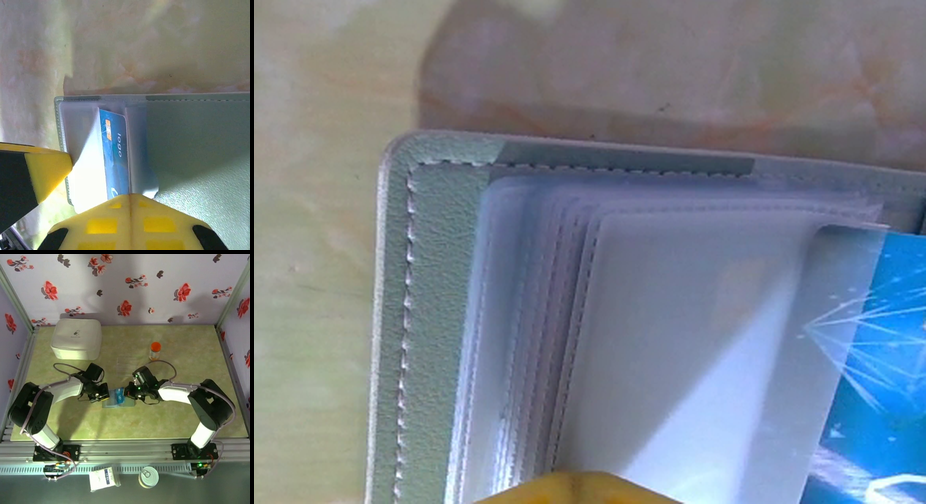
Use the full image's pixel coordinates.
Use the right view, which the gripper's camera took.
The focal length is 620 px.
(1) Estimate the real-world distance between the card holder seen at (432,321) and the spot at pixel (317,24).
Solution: It comes to 3.8 centimetres.
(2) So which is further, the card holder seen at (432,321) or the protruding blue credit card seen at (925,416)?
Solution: the protruding blue credit card
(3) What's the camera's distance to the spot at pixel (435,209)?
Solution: 7.7 centimetres.
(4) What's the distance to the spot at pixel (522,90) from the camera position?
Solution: Around 8.2 centimetres.
